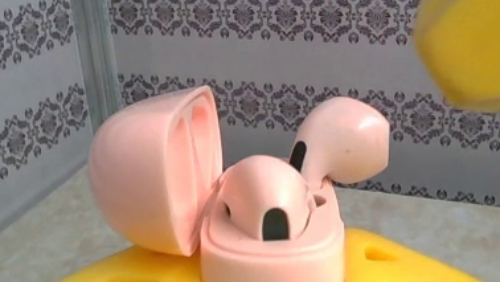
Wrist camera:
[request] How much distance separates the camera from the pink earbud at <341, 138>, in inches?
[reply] 4 in
